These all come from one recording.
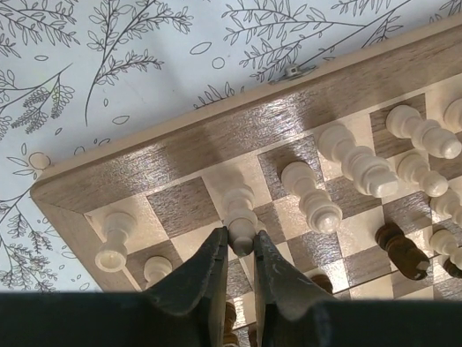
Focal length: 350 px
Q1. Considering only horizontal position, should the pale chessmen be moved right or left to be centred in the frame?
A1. Left.

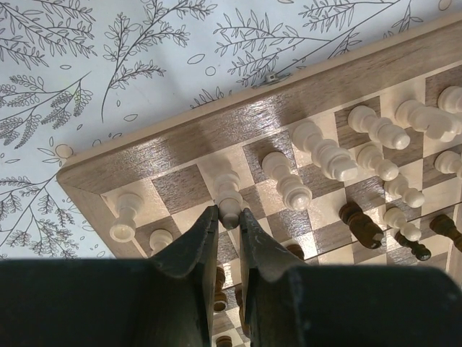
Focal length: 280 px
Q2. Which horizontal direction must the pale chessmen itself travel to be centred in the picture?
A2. Left.

